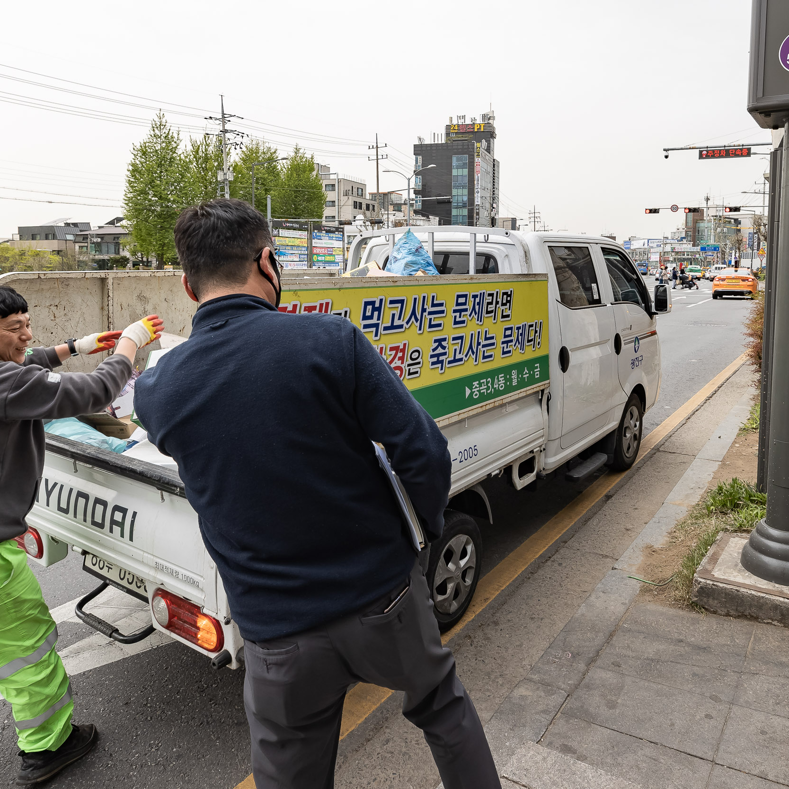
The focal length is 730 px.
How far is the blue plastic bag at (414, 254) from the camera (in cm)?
468.0
